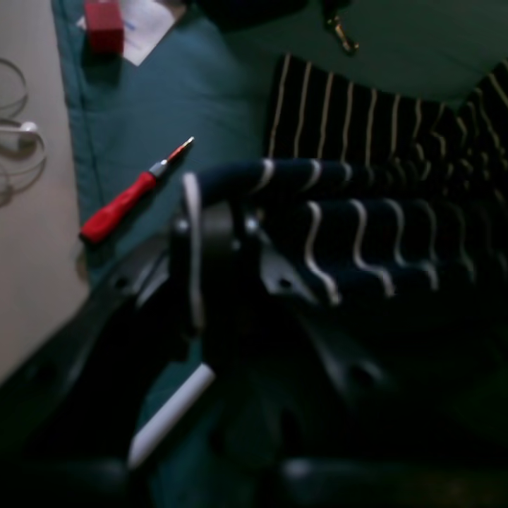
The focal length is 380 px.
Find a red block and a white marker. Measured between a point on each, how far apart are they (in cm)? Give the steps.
Red block: at (104, 25), depth ≈ 34.3 cm
White marker: at (171, 416), depth ≈ 29.4 cm
Difference in the image plane ≈ 33.7 cm
Depth difference = 34.3 − 29.4 = 4.9 cm
Straight-line distance = √(difference in the image plane² + depth difference²) = √(33.7² + 4.9²) = 34.1 cm
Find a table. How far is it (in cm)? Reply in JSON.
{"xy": [146, 106], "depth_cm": 36.3}
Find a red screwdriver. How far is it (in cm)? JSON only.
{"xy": [131, 193], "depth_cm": 32.6}
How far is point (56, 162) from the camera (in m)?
0.329
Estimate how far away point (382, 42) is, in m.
0.456
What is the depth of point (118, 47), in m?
0.362
